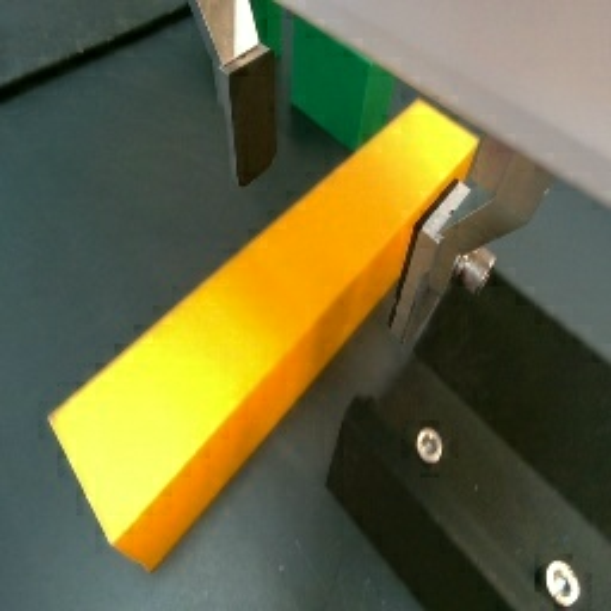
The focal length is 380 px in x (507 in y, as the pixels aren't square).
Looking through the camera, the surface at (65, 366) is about 0.16 meters away.
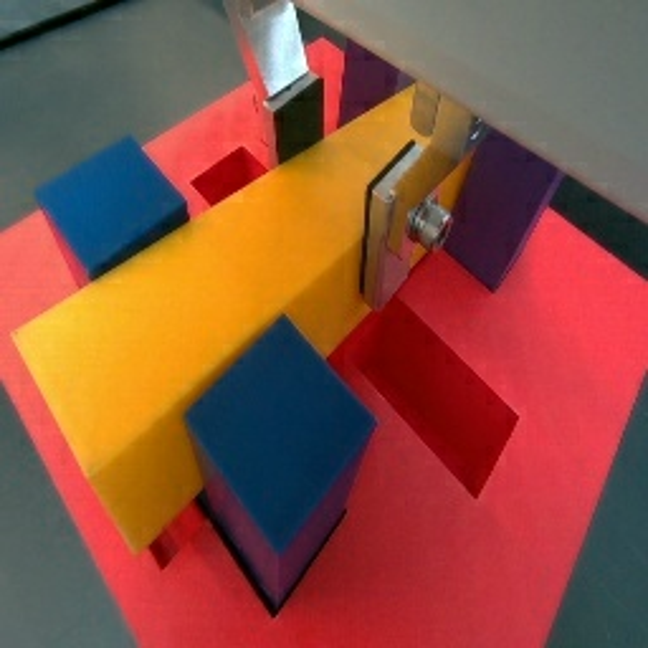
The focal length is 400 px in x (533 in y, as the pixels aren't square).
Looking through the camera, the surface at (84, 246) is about 0.10 meters away.
